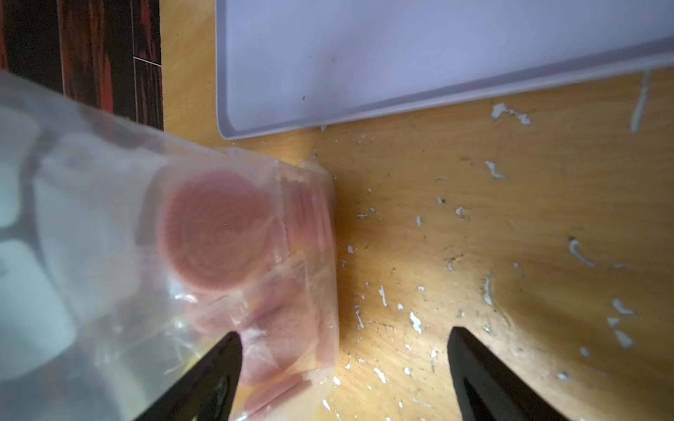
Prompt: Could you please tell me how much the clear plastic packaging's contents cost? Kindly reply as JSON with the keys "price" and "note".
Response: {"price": null, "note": "Sorry, the price can't be told from this photo."}

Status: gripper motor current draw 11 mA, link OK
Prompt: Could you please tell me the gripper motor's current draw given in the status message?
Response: The gripper motor's current draw is given as 11 mA.

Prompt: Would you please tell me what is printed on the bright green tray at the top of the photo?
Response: The tray is actually pale lavender, and no print is visible.

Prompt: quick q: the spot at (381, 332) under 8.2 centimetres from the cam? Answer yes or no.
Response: No.

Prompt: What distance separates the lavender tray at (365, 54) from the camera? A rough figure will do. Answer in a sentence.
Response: Seen from the camera, the lavender tray at (365, 54) lies at a depth of 15 centimetres.

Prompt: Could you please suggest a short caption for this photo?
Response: Clear bag above a crumb-strewn wooden surface

